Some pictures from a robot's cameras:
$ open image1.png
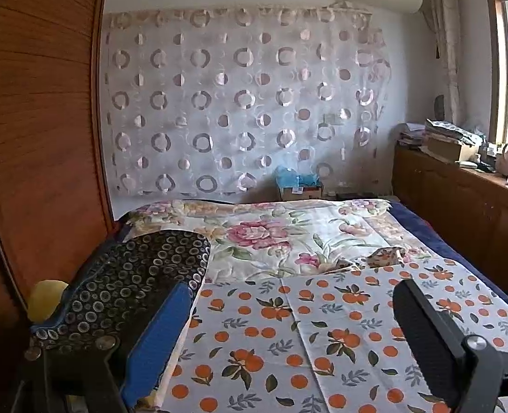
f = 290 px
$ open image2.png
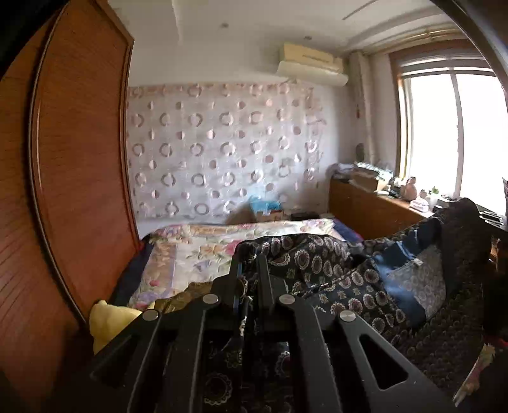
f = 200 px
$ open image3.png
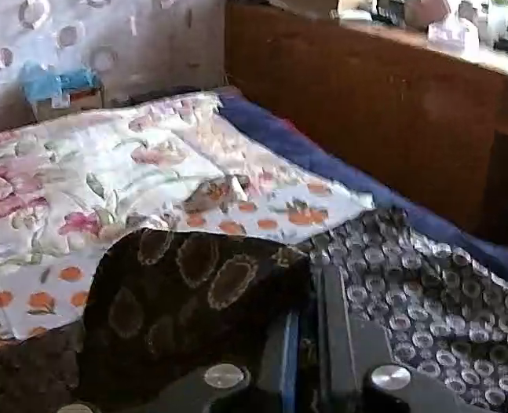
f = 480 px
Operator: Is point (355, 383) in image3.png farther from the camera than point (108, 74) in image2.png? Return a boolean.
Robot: False
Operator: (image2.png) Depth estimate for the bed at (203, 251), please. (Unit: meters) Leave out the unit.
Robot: 1.13
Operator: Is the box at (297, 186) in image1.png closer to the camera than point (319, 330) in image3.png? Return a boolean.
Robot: False
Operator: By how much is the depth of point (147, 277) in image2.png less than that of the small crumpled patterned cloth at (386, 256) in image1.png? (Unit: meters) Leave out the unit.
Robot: 0.14
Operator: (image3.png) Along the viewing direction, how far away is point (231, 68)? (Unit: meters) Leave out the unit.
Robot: 2.40
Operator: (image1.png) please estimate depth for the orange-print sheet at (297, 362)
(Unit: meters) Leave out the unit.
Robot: 0.33
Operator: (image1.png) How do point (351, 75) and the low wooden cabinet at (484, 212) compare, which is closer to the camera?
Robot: low wooden cabinet at (484, 212)
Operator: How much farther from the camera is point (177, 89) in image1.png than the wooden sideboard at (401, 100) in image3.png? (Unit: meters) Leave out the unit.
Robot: 0.34
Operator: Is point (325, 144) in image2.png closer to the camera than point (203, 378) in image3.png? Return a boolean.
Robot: False
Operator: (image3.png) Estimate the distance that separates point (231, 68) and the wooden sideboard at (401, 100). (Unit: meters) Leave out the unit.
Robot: 1.05
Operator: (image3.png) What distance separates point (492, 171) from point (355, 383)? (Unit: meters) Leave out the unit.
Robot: 1.56
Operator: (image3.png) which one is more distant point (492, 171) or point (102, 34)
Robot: point (102, 34)
